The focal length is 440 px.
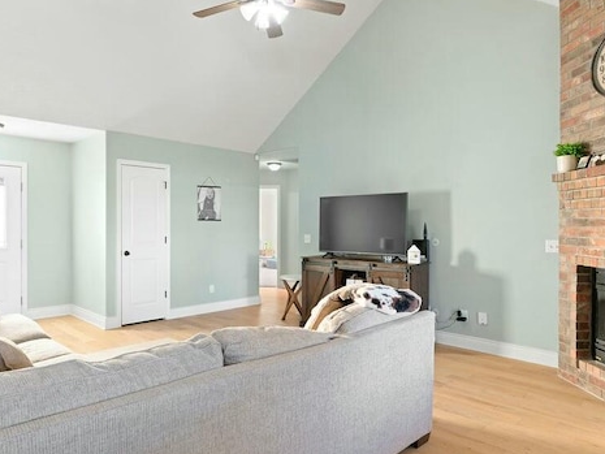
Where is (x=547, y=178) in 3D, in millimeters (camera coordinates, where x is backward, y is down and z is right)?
(-4015, -432, 2192)

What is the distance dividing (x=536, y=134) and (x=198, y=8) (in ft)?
11.2

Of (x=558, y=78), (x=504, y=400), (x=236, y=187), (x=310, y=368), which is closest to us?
(x=310, y=368)

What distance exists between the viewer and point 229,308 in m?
6.57

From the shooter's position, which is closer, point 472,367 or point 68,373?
point 68,373

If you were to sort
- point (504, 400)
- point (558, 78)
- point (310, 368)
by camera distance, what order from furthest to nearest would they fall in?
1. point (558, 78)
2. point (504, 400)
3. point (310, 368)

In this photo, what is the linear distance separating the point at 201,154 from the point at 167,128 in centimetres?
72

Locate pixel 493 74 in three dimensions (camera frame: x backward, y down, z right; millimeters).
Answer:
(-4345, -1483, 1860)

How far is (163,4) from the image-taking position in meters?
4.03

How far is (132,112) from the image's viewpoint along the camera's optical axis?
515 centimetres

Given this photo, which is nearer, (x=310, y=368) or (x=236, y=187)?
(x=310, y=368)

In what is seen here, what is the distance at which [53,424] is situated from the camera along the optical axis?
118 cm

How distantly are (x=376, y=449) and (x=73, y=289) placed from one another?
533 cm

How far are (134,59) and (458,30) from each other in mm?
3313

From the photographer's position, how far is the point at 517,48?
4187 millimetres

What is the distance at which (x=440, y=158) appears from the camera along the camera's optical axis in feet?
15.6

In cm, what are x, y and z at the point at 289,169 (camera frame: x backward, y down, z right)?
(-894, -116, -27)

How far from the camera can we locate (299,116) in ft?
20.3

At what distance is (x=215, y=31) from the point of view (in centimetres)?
460

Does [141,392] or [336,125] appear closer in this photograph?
[141,392]

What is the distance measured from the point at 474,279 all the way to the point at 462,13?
269cm

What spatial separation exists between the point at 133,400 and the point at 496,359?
3.77 m

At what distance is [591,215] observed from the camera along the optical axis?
3414 mm
